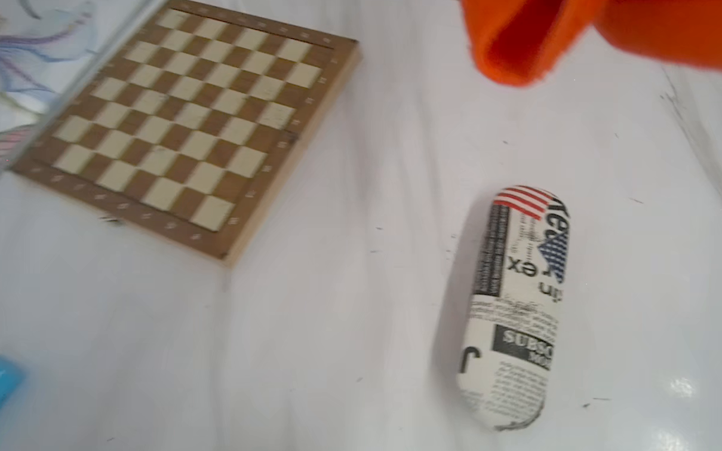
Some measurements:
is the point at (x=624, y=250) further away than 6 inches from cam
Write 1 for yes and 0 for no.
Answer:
1
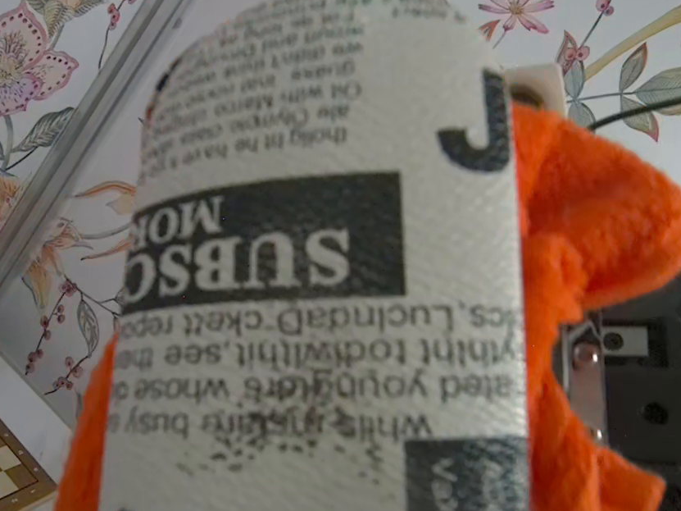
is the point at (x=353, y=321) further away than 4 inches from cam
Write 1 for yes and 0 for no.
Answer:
0
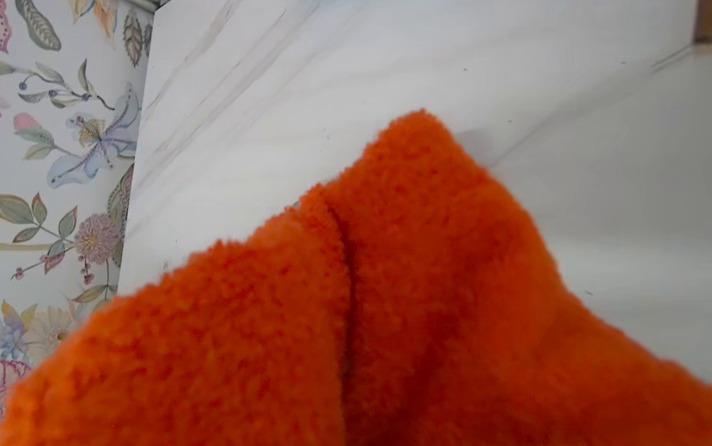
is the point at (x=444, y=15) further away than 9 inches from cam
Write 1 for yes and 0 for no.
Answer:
1
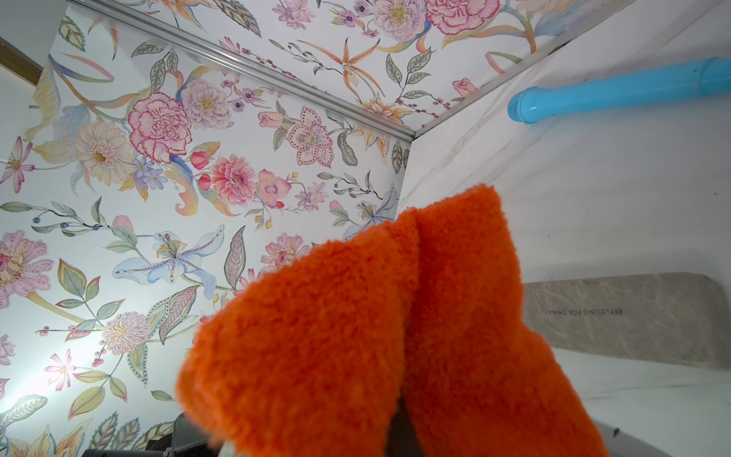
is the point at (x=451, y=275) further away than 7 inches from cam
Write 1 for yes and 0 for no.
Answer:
0
